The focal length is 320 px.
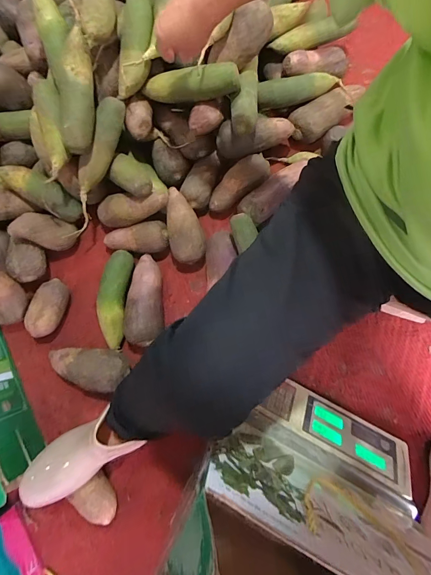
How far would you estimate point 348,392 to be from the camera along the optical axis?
0.68 metres

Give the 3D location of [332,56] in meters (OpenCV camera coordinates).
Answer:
(0.268, -0.530, 0.664)

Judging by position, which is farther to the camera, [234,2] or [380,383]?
[380,383]

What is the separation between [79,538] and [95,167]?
697 mm

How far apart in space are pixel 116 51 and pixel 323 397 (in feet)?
2.68

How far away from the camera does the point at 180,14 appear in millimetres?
386

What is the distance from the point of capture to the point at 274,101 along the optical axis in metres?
0.66

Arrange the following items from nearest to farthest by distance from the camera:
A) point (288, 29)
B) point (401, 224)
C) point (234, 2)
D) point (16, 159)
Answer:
point (401, 224) → point (234, 2) → point (288, 29) → point (16, 159)

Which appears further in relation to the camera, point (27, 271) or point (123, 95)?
point (27, 271)

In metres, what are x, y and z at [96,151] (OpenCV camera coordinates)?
(-0.226, -0.262, 0.596)

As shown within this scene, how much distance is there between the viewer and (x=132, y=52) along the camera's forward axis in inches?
22.04

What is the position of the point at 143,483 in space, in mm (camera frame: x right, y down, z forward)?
(-136, 370, 688)

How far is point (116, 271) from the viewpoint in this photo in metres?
0.69

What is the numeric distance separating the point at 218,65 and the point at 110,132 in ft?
0.79

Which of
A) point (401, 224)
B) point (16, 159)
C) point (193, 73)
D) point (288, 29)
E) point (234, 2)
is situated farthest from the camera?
point (16, 159)

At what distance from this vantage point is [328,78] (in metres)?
0.64

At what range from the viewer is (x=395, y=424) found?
66.2 cm

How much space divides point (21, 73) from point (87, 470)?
78.2cm

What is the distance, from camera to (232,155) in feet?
2.17

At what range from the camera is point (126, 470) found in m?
0.69

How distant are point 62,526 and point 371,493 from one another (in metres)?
0.57

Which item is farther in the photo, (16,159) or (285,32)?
(16,159)

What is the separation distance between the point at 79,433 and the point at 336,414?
47.3 cm
